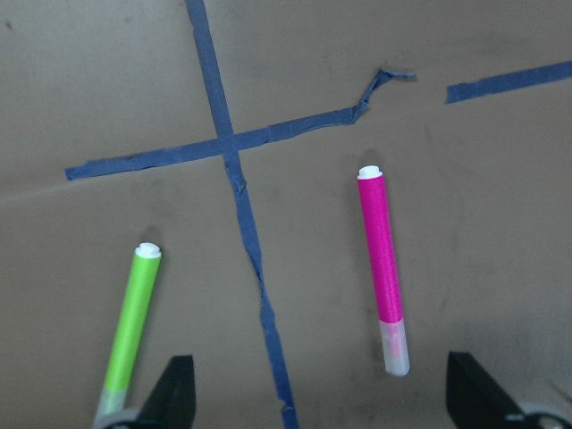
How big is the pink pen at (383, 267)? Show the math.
Actual size ~ 13.7 cm
Opposite edges: (368, 166), (400, 375)
Size in the image = sqrt((400 - 368)**2 + (375 - 166)**2) = 211 px
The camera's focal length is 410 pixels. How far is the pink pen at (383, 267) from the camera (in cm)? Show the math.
Depth = focal length * actual size / size in the image = 410 * 13.7 / 211 = 26.6 cm
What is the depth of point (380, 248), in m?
0.25
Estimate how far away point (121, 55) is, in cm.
24.3
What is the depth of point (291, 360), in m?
0.28
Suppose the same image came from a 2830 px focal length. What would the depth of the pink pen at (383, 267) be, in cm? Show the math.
Depth = focal length * actual size / size in the image = 2830 * 13.7 / 211 = 183.7 cm
